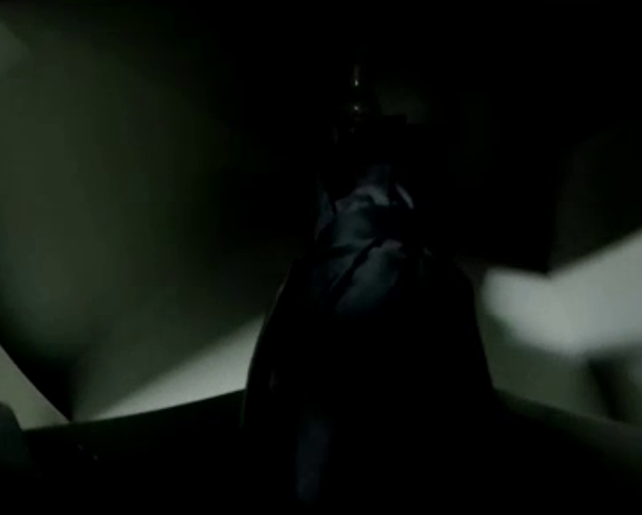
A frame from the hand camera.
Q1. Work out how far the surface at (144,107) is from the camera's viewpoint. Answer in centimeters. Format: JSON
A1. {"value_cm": 13.4}

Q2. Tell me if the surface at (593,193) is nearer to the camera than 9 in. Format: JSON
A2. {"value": true}

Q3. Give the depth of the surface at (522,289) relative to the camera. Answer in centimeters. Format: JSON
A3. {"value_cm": 18.1}

